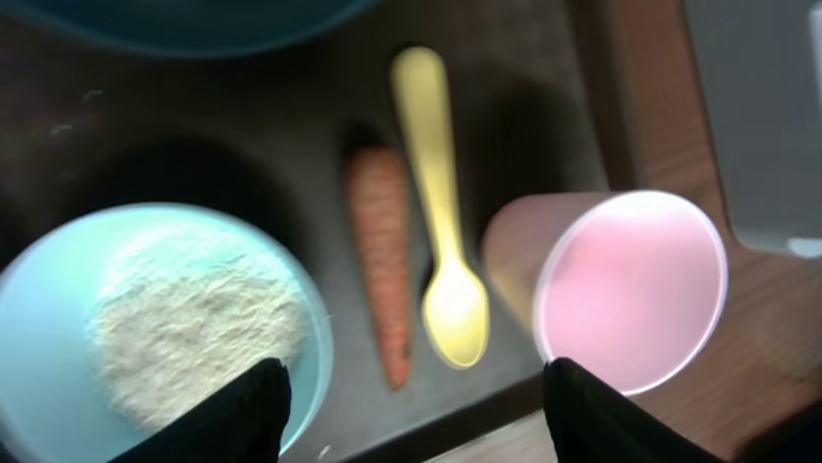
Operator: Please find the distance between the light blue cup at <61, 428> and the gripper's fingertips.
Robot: 0.164 m
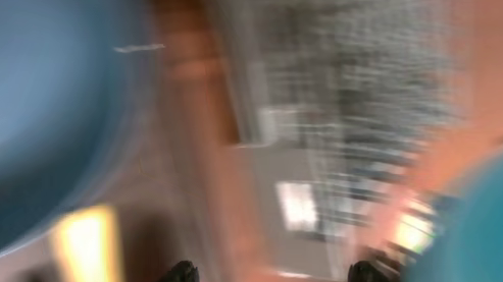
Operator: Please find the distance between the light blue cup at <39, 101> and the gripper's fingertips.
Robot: 0.187 m
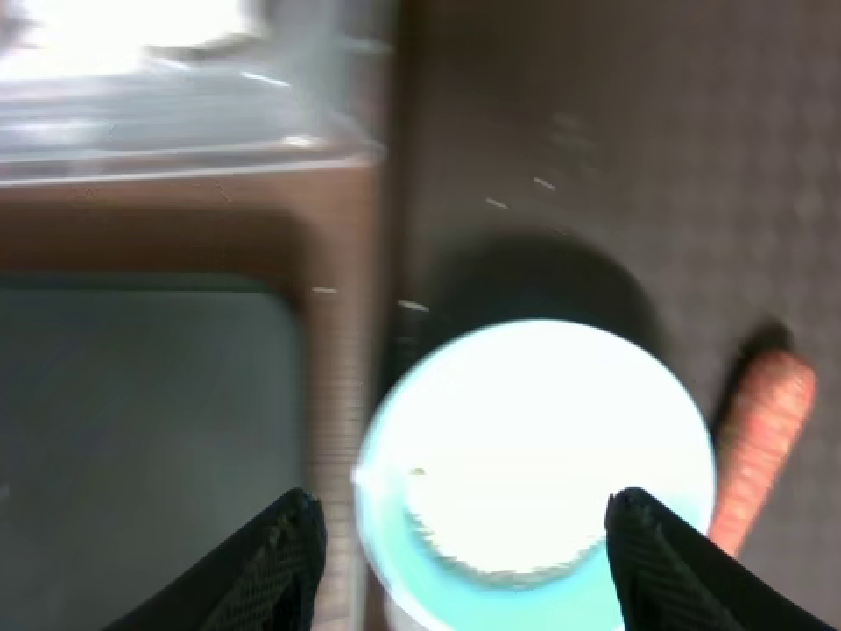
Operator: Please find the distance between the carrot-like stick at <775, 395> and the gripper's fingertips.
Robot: 0.174 m
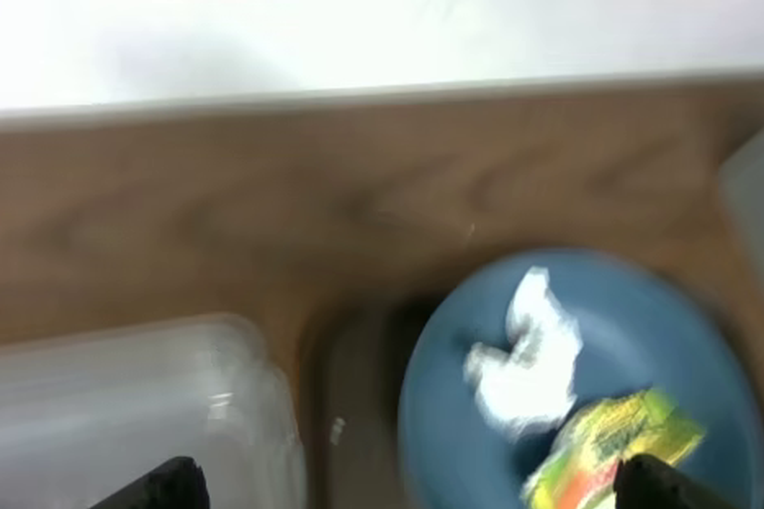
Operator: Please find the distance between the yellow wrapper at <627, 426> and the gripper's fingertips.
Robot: 0.270 m
